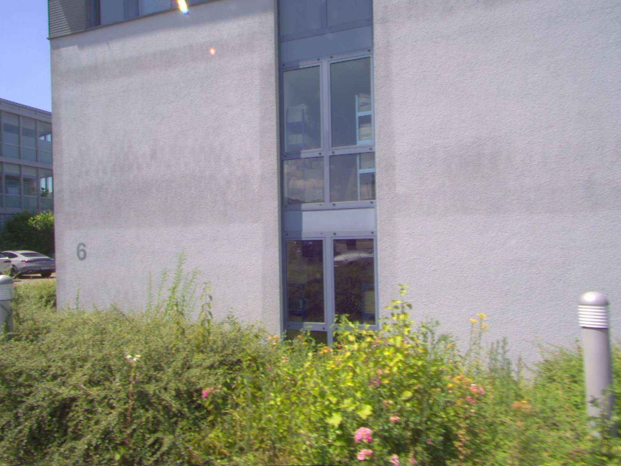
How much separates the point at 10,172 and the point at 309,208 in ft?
106

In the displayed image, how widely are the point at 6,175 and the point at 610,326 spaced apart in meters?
35.0

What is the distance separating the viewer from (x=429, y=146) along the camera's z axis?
6.58 meters

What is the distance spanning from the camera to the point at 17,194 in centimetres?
2836

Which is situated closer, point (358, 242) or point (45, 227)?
point (358, 242)

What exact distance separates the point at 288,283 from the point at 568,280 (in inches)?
186

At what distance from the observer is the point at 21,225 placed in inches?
1001

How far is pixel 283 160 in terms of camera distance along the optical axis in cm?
749

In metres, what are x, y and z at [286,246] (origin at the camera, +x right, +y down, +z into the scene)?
(-0.47, 0.25, 7.50)

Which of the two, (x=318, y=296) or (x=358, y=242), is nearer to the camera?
(x=358, y=242)

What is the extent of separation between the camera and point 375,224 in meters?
6.97

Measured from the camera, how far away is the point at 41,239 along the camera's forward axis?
25.9m

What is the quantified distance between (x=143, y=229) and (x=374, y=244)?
5.04 m

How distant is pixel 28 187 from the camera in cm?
3340

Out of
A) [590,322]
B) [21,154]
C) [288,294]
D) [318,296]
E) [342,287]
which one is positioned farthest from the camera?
[21,154]

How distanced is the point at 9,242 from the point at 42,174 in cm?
714

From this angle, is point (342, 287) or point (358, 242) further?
point (342, 287)

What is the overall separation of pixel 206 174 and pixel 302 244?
2.66 meters

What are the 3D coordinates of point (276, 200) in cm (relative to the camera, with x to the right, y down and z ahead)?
(-65, -61, 741)

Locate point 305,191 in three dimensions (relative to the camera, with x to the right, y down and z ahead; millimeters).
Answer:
(-98, -826, 7875)

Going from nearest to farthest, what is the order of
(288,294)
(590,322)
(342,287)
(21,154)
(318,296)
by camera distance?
(590,322)
(288,294)
(318,296)
(342,287)
(21,154)

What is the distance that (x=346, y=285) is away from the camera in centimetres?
1158

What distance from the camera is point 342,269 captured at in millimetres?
11132
